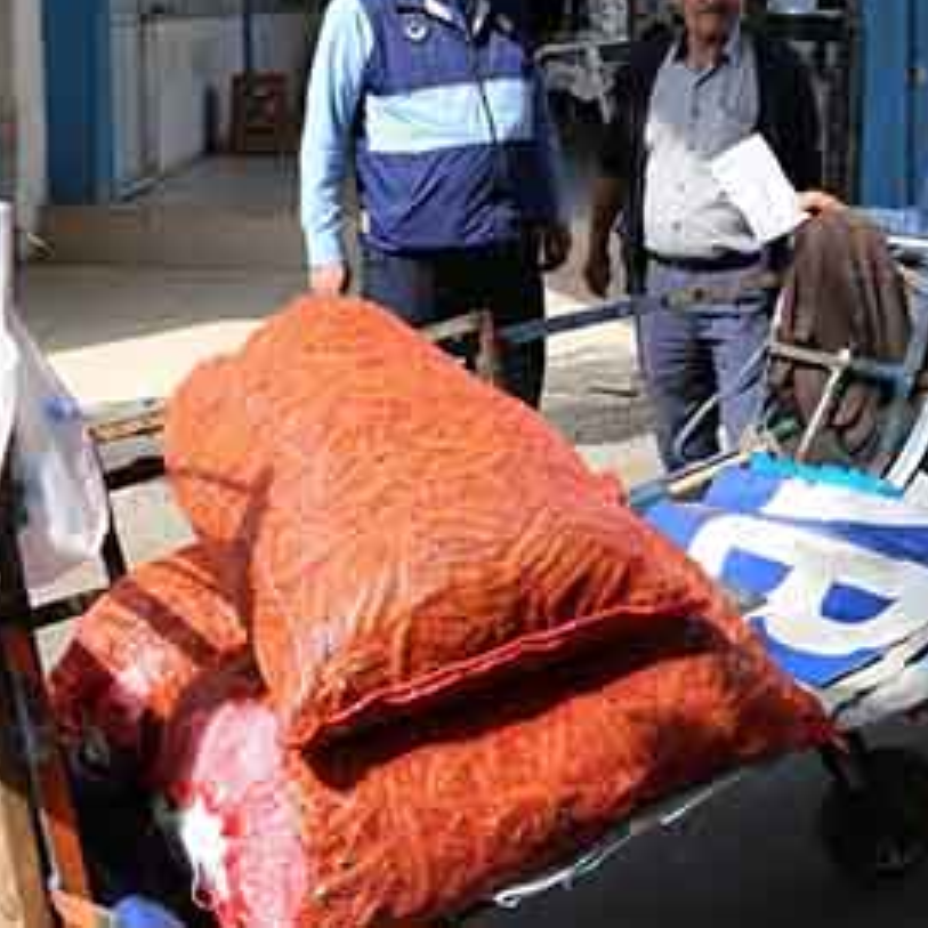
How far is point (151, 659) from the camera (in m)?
2.62
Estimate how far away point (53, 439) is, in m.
2.26
